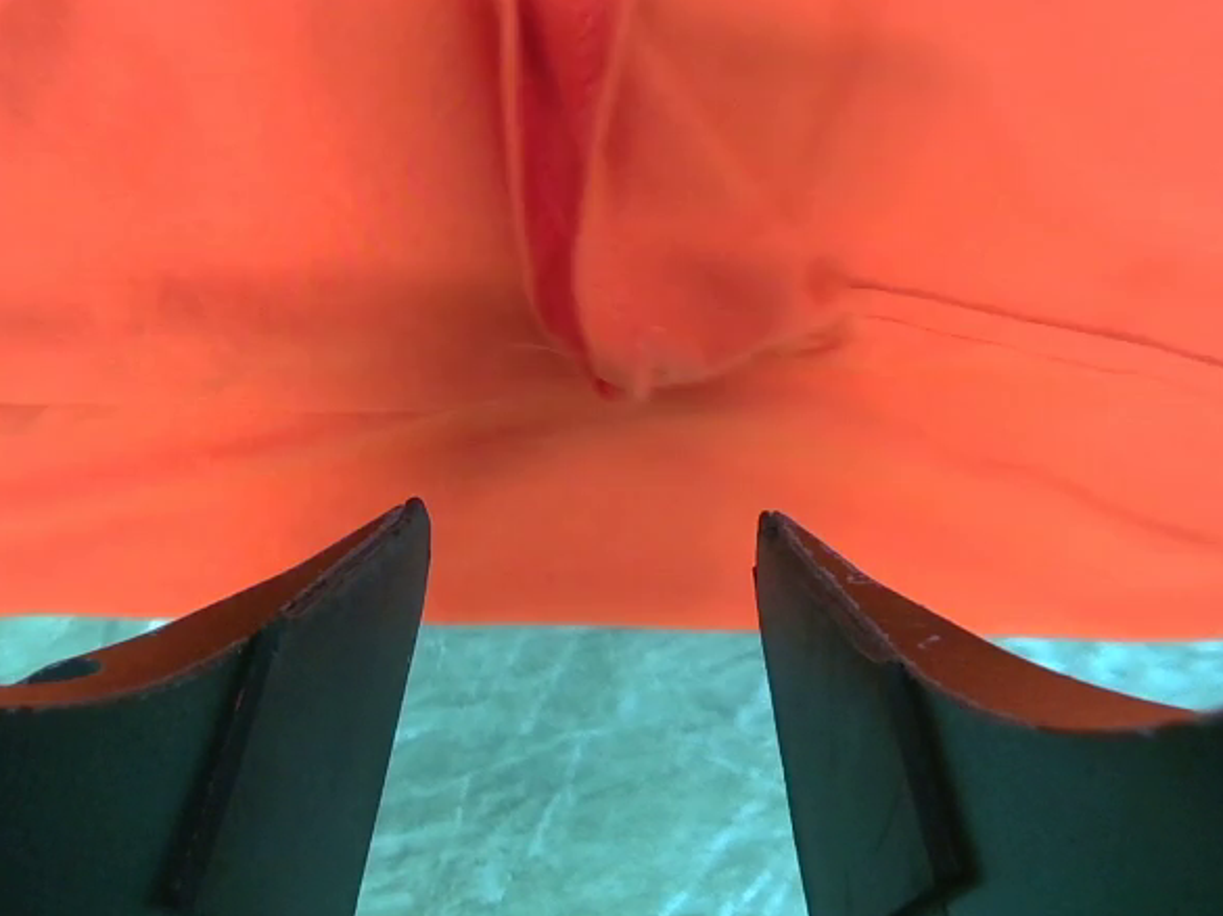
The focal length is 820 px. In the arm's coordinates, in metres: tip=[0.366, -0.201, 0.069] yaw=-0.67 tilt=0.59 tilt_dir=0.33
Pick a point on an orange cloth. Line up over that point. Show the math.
Orange cloth: pixel (906, 216)
Where the gripper would land: (520, 419)
Gap right in the image ~ 0.101 m
Gap up in the image ~ 0.045 m
Image right, in the arm's axes = (cos(yaw), sin(yaw)) = (cos(-0.67), sin(-0.67)) = (0.784, -0.621)
Image up, in the arm's axes = (-sin(yaw), cos(yaw)) = (0.621, 0.784)
Move = gap right * image right + gap up * image up = 0.101 * (0.784, -0.621) + 0.045 * (0.621, 0.784) = (0.107, -0.027) m
Target = tip + move = (0.366, -0.201) + (0.107, -0.027) = (0.473, -0.228) m
Length of the move = sqrt(0.107**2 + (-0.027)**2) = 0.110 m
Lined up before the move (within 0.02 m)? 0.110 >= 0.02, so no
